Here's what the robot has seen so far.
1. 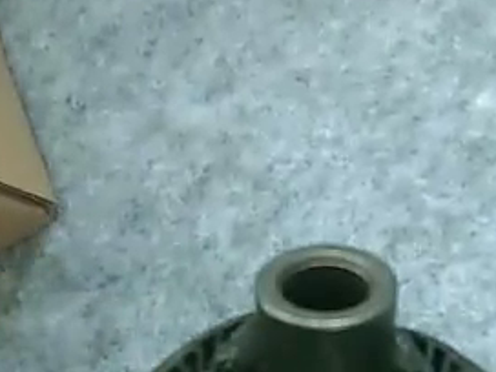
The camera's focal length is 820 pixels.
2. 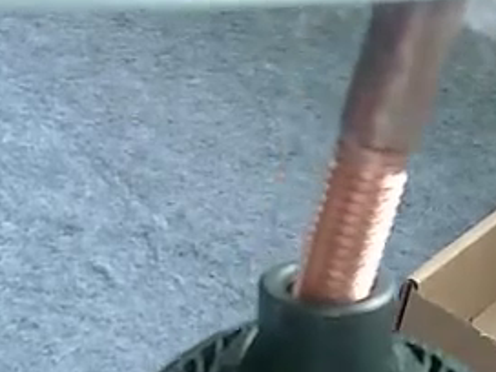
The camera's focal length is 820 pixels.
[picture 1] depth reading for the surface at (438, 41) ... 16.8 cm
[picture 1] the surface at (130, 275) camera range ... 18.9 cm
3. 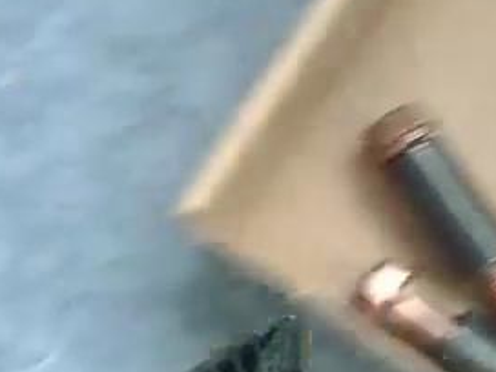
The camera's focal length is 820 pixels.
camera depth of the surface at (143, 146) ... 22.1 cm
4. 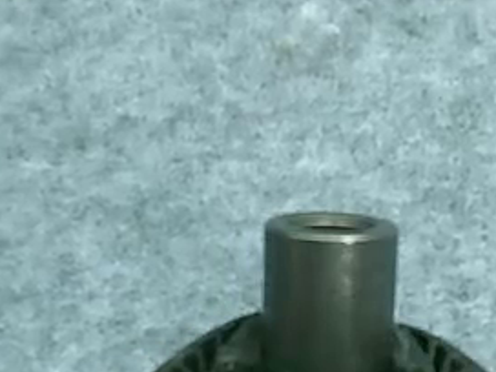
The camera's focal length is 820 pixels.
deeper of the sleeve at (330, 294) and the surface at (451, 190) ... The surface at (451, 190)
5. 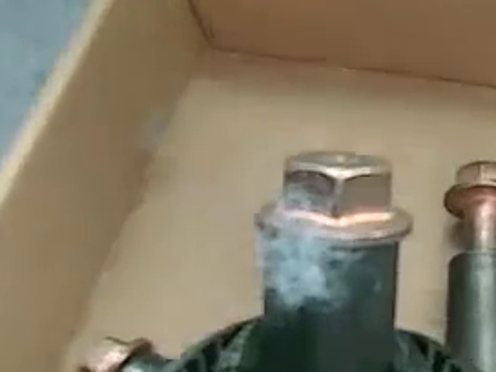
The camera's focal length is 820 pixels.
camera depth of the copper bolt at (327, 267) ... 10.2 cm
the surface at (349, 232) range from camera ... 10.2 cm
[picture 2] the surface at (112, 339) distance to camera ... 29.0 cm
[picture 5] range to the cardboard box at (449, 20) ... 21.4 cm
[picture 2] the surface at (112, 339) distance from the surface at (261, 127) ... 16.3 cm
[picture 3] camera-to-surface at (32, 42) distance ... 22.9 cm
